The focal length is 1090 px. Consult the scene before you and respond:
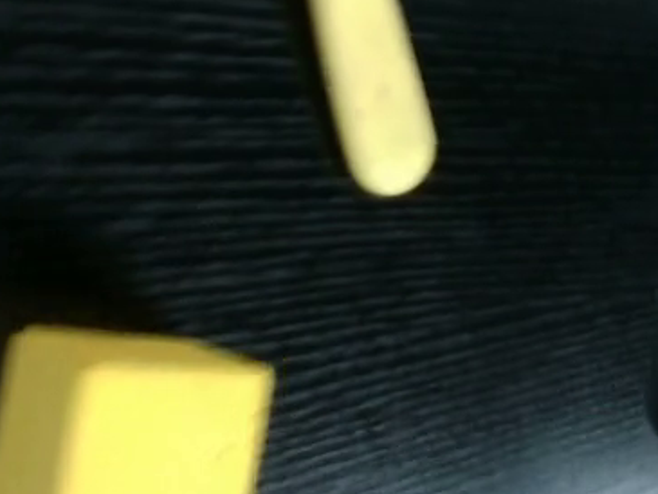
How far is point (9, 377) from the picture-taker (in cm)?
21.0

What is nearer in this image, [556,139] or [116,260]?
[116,260]

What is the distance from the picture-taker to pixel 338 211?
0.257 metres

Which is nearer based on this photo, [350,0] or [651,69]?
[350,0]

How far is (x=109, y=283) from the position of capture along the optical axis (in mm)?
227

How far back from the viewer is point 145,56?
22.9cm

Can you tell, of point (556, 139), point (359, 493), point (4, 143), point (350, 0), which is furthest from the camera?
point (556, 139)

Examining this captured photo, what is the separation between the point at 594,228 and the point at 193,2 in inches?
5.34

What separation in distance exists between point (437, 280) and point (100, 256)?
3.45 inches

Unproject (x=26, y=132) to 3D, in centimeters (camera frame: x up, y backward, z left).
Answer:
(2.2, -21.6, 5.9)

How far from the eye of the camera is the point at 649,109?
31.8 centimetres

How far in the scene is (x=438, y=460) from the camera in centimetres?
27.7

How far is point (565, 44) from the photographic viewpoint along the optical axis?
0.298 meters

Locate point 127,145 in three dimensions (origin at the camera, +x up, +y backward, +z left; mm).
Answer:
(21, -227, 41)

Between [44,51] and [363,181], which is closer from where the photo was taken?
[44,51]

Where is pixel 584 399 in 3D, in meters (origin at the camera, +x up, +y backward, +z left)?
(-0.043, -0.306, -0.072)

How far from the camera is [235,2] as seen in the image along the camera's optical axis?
240 mm

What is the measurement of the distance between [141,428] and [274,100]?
8.9 cm

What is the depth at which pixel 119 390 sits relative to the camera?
18.5cm

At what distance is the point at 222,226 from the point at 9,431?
0.062 m

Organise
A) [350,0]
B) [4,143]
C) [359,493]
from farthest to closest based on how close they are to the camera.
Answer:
1. [359,493]
2. [350,0]
3. [4,143]

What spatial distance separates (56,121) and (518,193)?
12.6cm
